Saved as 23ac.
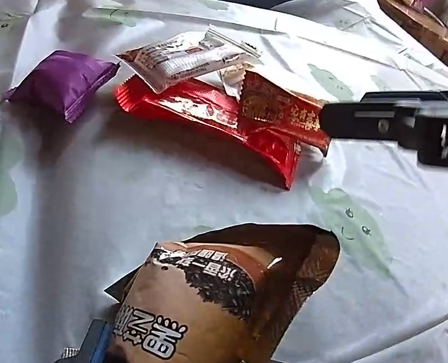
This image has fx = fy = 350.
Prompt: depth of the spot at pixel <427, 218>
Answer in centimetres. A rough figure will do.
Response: 23 centimetres

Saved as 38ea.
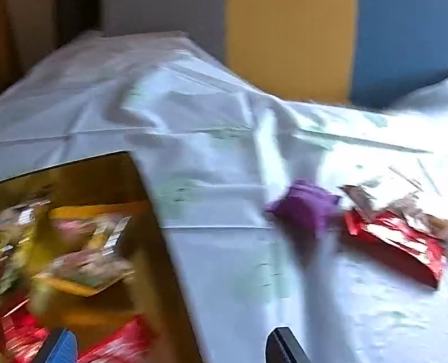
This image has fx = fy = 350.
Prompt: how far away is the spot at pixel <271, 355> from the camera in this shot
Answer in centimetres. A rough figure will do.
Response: 10 centimetres

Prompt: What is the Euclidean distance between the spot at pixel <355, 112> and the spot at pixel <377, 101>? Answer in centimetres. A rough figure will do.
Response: 58 centimetres

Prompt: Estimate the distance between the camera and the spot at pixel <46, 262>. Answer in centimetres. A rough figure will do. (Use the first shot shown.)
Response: 13 centimetres

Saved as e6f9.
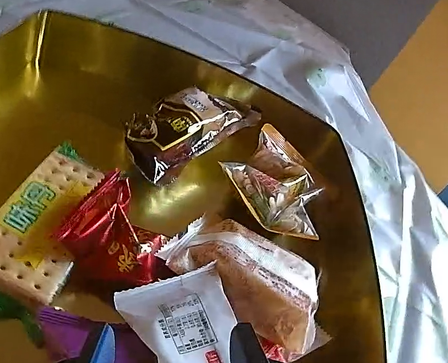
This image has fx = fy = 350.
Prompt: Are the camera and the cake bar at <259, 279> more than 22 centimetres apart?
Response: no

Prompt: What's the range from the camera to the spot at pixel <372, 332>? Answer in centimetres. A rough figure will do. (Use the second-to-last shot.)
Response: 23 centimetres

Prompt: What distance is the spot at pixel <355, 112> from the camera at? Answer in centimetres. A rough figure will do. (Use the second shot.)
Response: 52 centimetres

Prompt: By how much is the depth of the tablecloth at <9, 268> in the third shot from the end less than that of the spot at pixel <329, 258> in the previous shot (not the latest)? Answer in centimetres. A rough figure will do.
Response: 17 centimetres

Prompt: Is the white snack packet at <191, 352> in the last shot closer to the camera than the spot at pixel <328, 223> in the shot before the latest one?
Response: yes

